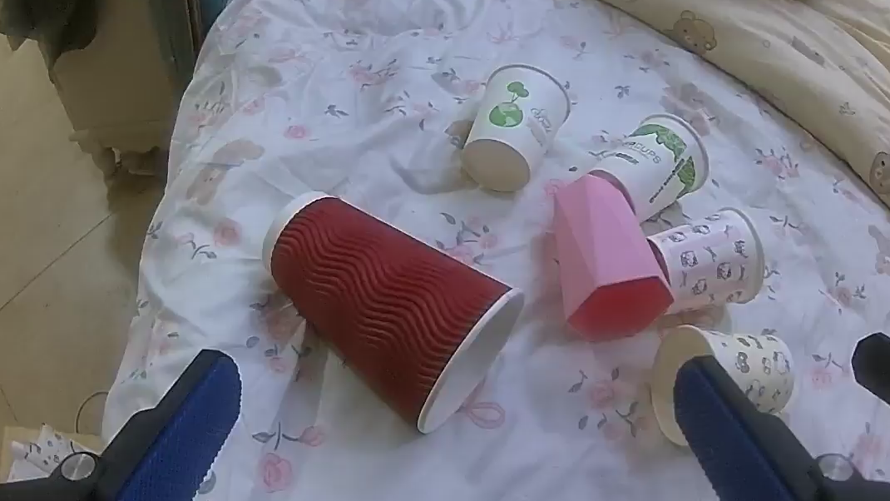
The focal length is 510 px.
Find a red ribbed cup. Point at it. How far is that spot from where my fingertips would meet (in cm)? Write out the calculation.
Where the fingertips would meet: at (454, 345), depth ≈ 13.1 cm
Red ribbed cup: at (417, 324), depth ≈ 22.0 cm
Ahead = object depth - fingertip depth = 22.0 - 13.1 = 8.9 cm
Right of the fingertips ≈ -1.6 cm
Down from the fingertips ≈ 1.4 cm
Total distance = sqrt(ahead^2 + right^2 + down^2) = sqrt(8.9^2 + (-1.6)^2 + 1.4^2) = 9.2 cm
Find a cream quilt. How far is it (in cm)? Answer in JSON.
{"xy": [819, 23], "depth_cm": 55.9}
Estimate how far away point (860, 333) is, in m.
0.321
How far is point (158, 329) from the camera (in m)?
0.248
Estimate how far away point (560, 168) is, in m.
0.408
